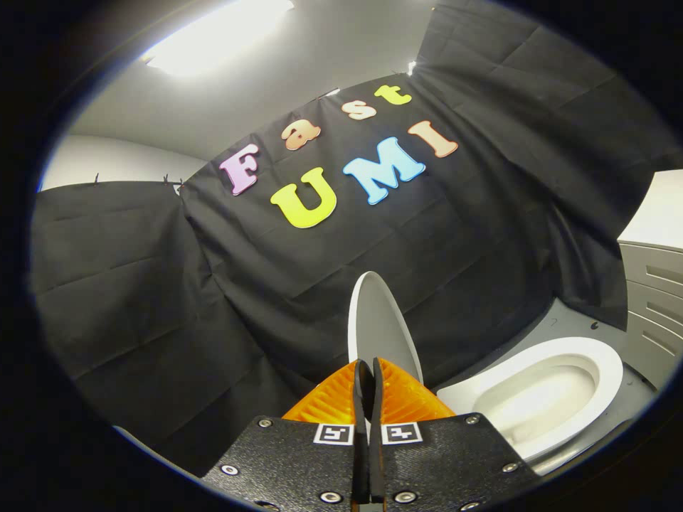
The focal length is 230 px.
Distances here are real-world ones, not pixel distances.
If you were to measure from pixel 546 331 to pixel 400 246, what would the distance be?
33.78 inches

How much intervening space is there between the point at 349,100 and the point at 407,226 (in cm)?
107.1

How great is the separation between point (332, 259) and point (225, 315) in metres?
0.594

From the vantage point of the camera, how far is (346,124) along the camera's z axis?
3.922 feet

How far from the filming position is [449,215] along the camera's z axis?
101.6 centimetres

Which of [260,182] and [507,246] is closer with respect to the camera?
[507,246]

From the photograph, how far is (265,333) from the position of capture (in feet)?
3.314

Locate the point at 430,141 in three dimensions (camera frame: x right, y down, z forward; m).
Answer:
(0.461, -0.726, 1.066)

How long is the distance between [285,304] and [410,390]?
101.5 cm

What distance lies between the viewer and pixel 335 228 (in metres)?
1.105

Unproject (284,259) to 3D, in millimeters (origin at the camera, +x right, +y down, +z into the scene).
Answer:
(-272, 16, 1097)

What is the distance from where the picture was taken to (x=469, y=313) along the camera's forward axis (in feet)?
3.079

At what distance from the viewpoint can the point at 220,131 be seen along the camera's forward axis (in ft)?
6.906

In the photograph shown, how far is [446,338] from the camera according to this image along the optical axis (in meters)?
0.940

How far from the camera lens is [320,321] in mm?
1033

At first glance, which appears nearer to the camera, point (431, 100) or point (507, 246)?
point (507, 246)
